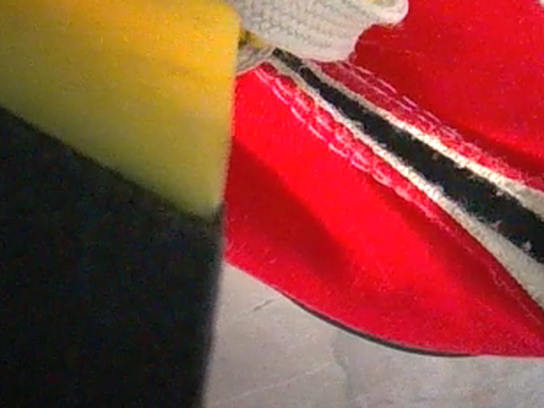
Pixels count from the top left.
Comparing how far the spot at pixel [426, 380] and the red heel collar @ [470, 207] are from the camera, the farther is the spot at pixel [426, 380].
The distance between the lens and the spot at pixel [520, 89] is 4 inches.
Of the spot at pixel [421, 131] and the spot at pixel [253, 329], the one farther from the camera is the spot at pixel [253, 329].
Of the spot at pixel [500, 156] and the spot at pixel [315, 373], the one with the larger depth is the spot at pixel [315, 373].
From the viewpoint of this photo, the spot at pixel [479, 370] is 6 inches away.
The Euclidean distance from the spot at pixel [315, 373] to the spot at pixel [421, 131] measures 3 inches.
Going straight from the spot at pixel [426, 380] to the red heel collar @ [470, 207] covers 3 inches.
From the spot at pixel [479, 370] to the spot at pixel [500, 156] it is 3 inches.
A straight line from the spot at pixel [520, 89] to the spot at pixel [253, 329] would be 3 inches long.
